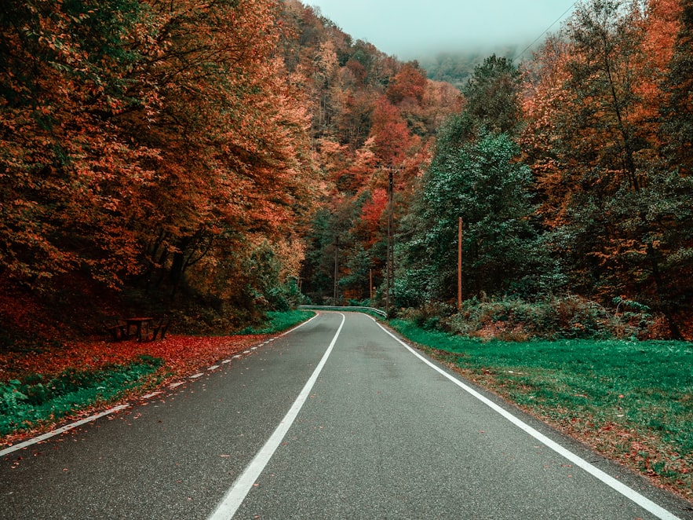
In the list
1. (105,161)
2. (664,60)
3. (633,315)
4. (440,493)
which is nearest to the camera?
(440,493)

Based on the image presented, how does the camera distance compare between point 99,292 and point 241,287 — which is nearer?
point 99,292

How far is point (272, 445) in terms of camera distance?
13.9 feet

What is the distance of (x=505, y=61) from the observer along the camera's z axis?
3529cm

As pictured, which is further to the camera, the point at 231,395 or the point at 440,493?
the point at 231,395

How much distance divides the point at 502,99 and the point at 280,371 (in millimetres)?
32274

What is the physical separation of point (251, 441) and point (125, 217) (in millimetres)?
8538

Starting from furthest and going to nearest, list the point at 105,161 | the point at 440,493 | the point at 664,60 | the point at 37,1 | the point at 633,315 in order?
the point at 664,60 > the point at 633,315 > the point at 105,161 > the point at 37,1 > the point at 440,493

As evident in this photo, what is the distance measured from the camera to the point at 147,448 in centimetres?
414

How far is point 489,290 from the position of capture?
2553 cm

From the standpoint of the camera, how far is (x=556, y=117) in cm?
2197

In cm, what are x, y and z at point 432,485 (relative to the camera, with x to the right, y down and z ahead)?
(70, 182, 332)

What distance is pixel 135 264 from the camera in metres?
13.5

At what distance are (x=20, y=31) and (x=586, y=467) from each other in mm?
8135

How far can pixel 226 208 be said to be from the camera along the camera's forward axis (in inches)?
475

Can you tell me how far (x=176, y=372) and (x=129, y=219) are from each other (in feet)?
17.3

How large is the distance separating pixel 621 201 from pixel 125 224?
18.9 metres

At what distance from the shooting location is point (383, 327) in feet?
87.2

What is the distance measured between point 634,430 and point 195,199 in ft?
32.5

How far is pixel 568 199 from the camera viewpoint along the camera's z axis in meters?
22.7

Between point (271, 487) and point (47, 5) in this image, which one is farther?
point (47, 5)

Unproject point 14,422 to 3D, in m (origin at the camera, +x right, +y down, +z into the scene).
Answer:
(-3.94, 1.93, 4.98)

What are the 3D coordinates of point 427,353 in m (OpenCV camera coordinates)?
(2.62, 3.03, 13.29)
